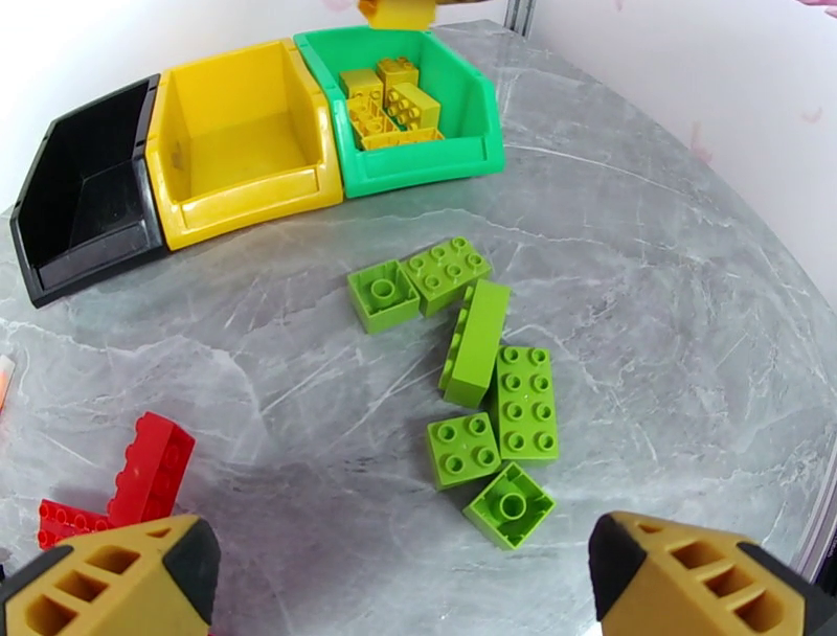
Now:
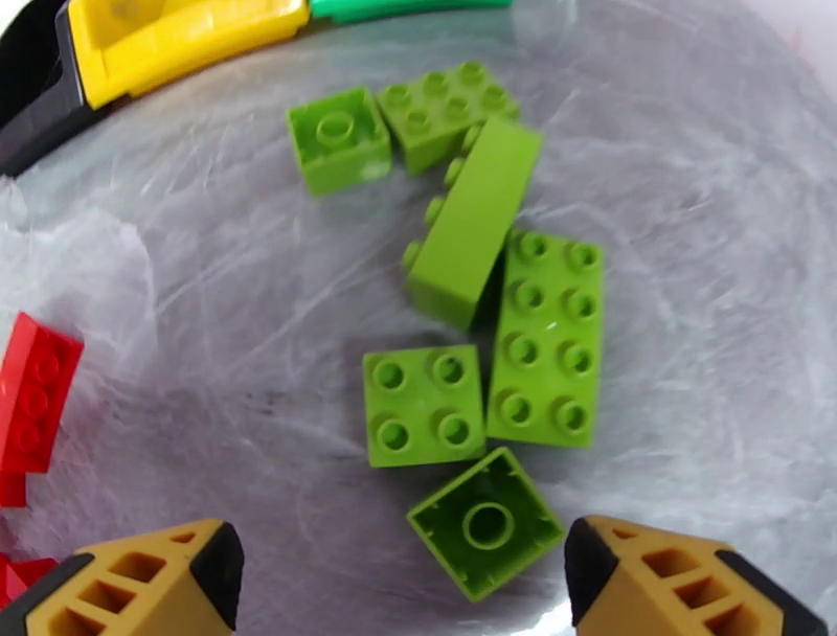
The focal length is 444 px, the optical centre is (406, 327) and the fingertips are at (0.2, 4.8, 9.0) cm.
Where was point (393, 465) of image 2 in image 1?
[455, 481]
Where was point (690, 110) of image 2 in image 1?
[598, 241]
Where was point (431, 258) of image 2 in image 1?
[460, 367]
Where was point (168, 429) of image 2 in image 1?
[287, 492]
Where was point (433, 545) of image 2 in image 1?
[487, 520]
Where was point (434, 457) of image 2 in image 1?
[477, 473]
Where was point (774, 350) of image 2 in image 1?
[670, 390]
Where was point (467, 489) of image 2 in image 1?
[497, 487]
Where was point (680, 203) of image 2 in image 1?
[594, 311]
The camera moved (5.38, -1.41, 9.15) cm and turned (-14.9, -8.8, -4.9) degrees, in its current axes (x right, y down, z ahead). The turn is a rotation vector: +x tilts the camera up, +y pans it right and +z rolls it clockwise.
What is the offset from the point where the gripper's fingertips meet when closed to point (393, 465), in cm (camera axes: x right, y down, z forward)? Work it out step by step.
Match in image 1: (455, 481)
Lens distortion: small
With the camera's turn undone = (455, 481) rotated by (14.9, 8.8, 4.9) degrees = (513, 368)
Shift in x = 513 - 393 = 120 px
Pixels from centre = 513 - 406 = 107 px
Depth = (focal length * move right - pixels from centre * move ahead) / shift = (444 * 5.38 - 107 * 9.15) / 120 = (2388.72 - 979.05) / 120 = 1409.67 / 120 = 11.7 cm
Right of the camera = (x - centre x) * depth / focal length = (393 - 406) * 11.7 / 444 = -0.3 cm
Down from the camera = (y - centre y) * depth / focal length = (465 - 327) * 11.7 / 444 = 3.6 cm
From the fingertips = (right, down, depth) - fingertips = (-0.3, 3.6, 11.7) - (0.2, 4.8, 9.0) = (-0.5, -1.2, 2.7) cm
Between the fingers? no
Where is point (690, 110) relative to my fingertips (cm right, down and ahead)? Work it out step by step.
Match in image 1: (598, 241)
Lens distortion: too large to triangulate
Depth by eye: about 16.8 cm
Right of the camera: about 14.8 cm
Down from the camera: about -11.3 cm
From the fingertips = (right, down, depth) - fingertips = (14.8, -11.3, 16.8) - (0.2, 4.8, 9.0) = (14.6, -16.1, 7.8) cm
Between the fingers? no
